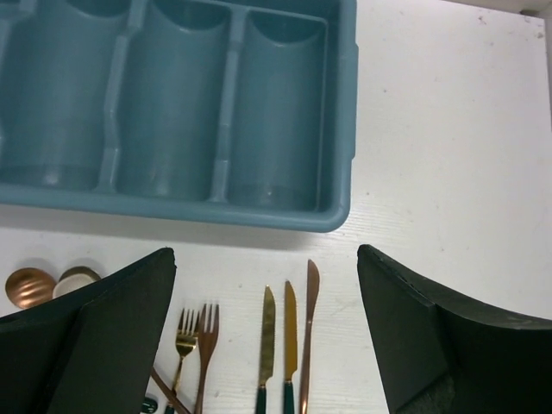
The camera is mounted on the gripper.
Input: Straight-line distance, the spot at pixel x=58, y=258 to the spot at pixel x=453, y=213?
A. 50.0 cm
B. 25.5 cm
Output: A
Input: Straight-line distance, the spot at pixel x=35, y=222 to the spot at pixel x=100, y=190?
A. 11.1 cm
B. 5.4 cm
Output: A
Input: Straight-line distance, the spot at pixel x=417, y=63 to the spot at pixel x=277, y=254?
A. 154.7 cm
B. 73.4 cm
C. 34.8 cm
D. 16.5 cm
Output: C
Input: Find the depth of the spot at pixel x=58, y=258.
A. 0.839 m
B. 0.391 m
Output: B
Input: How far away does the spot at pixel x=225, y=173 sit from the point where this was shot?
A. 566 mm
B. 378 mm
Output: B
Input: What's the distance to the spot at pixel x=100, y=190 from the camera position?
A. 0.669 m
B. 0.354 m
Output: B
